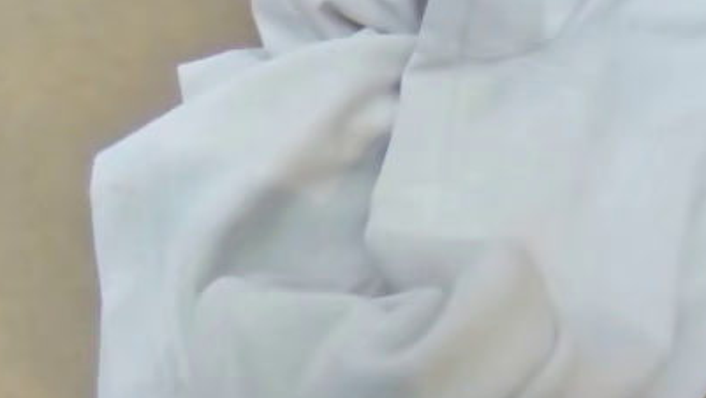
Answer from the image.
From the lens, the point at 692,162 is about 26 centimeters away.
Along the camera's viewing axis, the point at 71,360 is 22 centimeters out.
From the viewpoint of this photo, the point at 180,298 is 21 centimeters away.
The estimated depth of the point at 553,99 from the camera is 25 centimeters.
